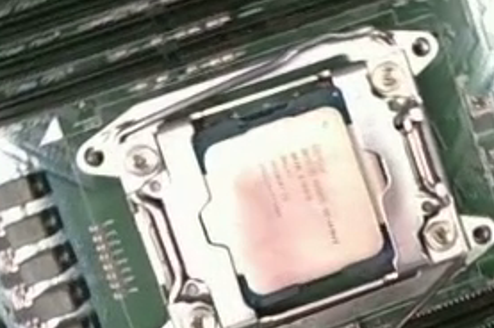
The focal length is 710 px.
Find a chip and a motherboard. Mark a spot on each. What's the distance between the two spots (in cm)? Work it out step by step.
Chip: at (295, 216), depth ≈ 19.1 cm
Motherboard: at (127, 163), depth ≈ 18.8 cm
Gap across the image ≈ 4.7 cm
Depth gap = 19.1 - 18.8 = 0.3 cm
Straight-line distance = sqrt(gap across the image^2 + depth gap^2) = sqrt(4.7^2 + 0.3^2) = 4.7 cm
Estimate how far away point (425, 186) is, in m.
0.197
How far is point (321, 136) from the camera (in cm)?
19.1
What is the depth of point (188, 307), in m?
0.191
